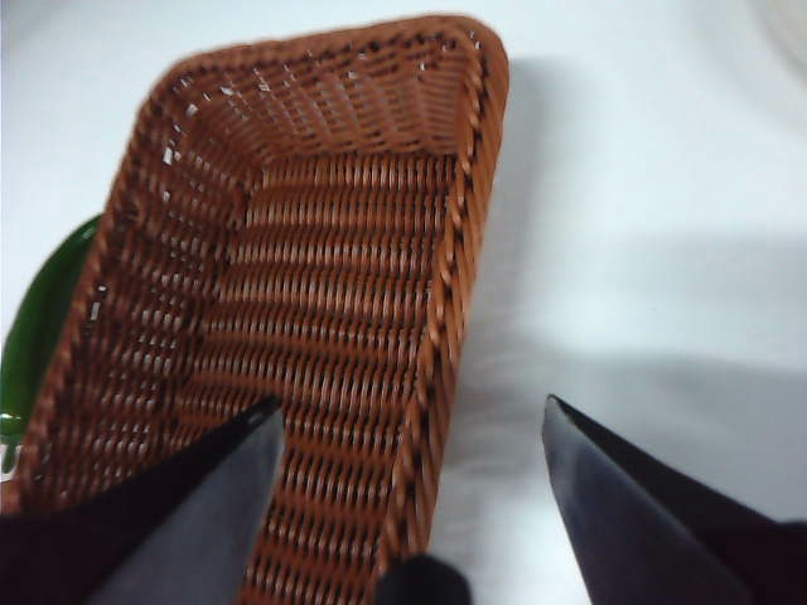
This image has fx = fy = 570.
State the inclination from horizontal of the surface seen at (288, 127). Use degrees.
76

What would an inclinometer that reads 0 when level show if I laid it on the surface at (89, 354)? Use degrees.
79

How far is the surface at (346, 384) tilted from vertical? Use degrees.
87

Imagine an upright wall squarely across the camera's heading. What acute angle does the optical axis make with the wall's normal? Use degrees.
61

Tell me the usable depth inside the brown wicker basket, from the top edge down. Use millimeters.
55

